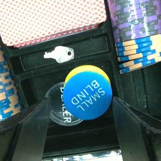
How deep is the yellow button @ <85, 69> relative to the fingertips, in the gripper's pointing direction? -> Looks like 2.7 centimetres.
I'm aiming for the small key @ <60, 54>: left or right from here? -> Left, judging by the image.
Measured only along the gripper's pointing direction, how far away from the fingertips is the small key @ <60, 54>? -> Roughly 4.3 centimetres ahead of the tips.
